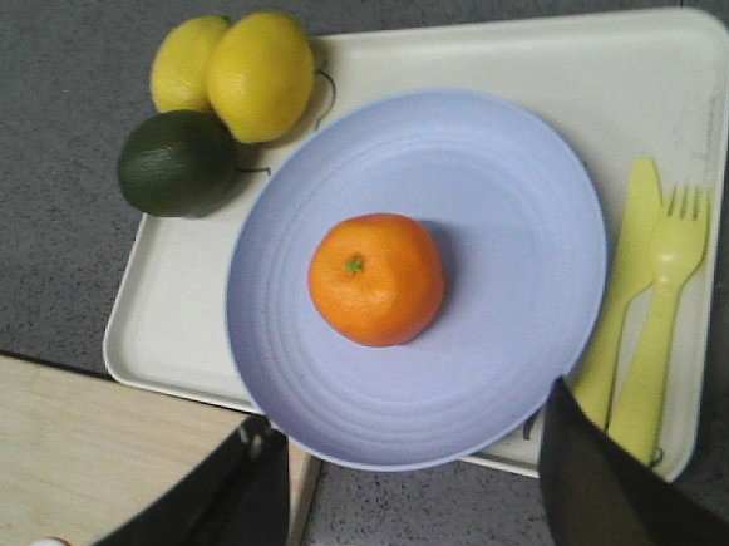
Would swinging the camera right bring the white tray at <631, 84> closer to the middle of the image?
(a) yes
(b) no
(a)
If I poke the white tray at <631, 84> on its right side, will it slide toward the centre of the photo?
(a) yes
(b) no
(a)
